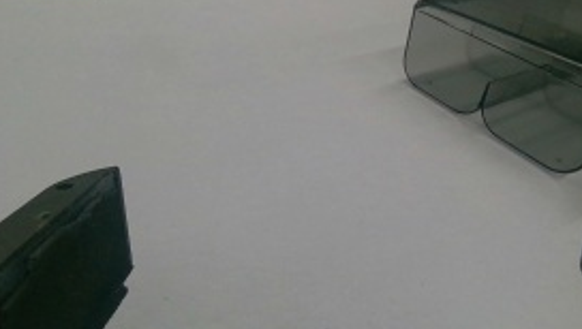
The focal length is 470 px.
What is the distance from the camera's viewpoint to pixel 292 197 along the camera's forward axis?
19.6cm

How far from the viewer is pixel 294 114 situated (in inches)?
9.82

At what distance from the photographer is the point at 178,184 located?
197 mm

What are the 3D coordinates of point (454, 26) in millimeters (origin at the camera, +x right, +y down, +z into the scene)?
(88, -74, 248)

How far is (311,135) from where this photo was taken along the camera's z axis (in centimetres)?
23.4

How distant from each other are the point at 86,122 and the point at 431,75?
7.42 inches

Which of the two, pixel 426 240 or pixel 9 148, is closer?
pixel 426 240

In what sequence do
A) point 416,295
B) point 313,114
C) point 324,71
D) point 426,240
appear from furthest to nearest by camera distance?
1. point 324,71
2. point 313,114
3. point 426,240
4. point 416,295

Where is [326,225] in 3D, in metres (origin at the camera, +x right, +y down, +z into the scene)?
(0.014, 0.024, 0.184)

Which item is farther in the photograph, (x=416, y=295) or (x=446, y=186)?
(x=446, y=186)

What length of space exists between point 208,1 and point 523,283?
0.317 m

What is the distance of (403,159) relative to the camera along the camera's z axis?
225 millimetres

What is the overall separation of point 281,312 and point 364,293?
3.0 cm

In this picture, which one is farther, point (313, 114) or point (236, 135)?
point (313, 114)

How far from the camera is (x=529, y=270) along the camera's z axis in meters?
0.172

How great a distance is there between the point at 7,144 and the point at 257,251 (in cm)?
12.7

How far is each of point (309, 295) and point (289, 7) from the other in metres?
0.287

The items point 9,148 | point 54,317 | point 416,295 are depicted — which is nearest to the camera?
point 54,317

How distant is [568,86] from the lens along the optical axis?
0.202 metres

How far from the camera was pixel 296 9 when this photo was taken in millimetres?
382

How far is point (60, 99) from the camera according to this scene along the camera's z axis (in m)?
0.244

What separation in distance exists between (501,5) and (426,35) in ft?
0.161

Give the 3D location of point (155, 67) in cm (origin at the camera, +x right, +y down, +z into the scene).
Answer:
(-8.1, -5.8, 28.1)
